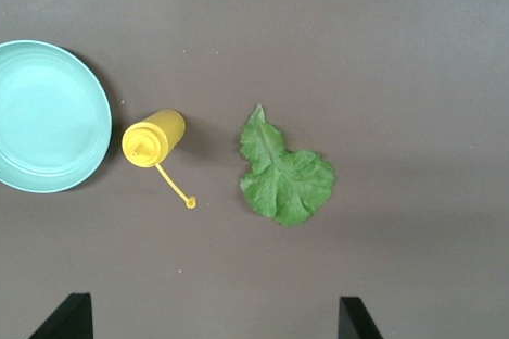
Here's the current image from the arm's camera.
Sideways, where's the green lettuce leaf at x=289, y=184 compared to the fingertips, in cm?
7.2 cm to the right, roughly.
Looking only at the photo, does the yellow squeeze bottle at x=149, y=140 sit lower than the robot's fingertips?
No.
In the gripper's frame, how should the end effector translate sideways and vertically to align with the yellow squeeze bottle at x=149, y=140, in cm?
Shift 8.3 cm to the left and 4.2 cm up.
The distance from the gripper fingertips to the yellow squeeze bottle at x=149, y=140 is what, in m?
The yellow squeeze bottle at x=149, y=140 is 0.275 m away.
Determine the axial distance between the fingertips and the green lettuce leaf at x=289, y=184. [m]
0.409 m or so.
